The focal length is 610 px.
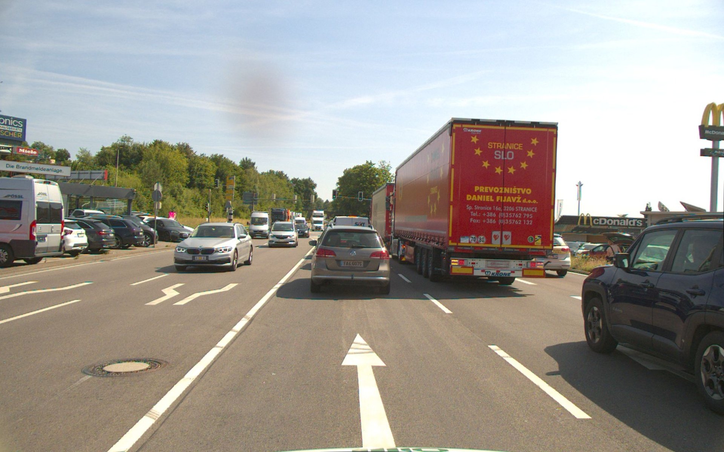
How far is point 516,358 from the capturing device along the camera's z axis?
7096 mm

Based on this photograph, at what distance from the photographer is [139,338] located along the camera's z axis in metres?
8.01

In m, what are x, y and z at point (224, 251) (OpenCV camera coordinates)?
(-4.58, 0.87, 19.44)

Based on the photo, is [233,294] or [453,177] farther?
[453,177]

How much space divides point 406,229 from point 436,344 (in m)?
15.7

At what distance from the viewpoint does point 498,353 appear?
7324 mm

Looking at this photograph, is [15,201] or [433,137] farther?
[15,201]

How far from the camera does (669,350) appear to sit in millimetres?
6110

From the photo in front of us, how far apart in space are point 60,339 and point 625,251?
22.7ft

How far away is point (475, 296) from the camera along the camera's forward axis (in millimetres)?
13864

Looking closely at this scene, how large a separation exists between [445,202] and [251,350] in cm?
871

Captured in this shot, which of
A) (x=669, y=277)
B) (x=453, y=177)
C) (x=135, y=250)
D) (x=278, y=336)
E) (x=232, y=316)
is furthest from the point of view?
(x=135, y=250)

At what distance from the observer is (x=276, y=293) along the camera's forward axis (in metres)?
13.0

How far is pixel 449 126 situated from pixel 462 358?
34.4ft

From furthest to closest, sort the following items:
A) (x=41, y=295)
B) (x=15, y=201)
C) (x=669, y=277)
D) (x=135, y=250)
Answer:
(x=135, y=250) → (x=15, y=201) → (x=41, y=295) → (x=669, y=277)

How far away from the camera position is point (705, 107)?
54469 mm

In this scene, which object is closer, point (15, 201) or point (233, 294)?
point (233, 294)

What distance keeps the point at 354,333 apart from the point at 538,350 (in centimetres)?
248

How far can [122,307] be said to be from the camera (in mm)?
10719

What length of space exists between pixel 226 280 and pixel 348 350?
9237 millimetres

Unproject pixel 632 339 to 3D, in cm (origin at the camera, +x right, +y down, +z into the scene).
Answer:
(304, 129, 701)

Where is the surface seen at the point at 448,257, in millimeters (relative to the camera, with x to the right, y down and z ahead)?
(1956, 817, 14706)

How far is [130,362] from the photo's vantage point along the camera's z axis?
6.56 metres
